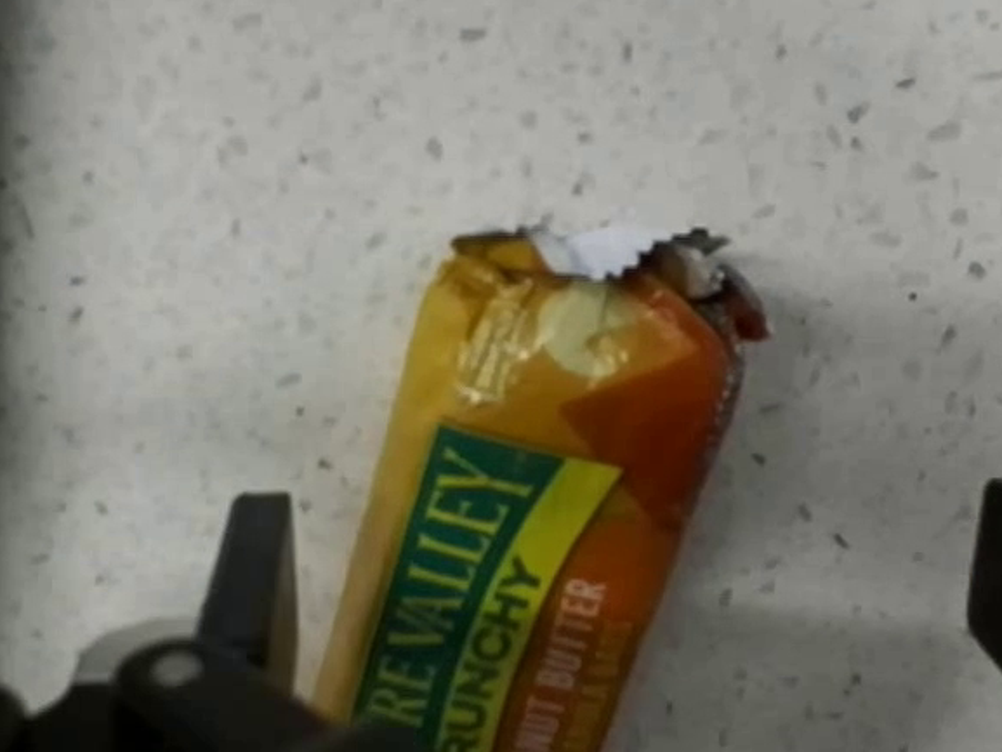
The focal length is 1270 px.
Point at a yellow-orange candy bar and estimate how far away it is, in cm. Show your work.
Location: (582, 332)
Opposite edges: (387, 434), (675, 546)
Size in the image = √((675 − 387)² + (546 − 434)²) = 309 px
Physical size ≈ 4.1 cm
Depth = focal length × physical size / size in the image = 1270 × 4.1 / 309 = 16.9 cm
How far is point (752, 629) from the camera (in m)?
0.204
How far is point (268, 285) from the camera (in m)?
0.175
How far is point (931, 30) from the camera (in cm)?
17.7
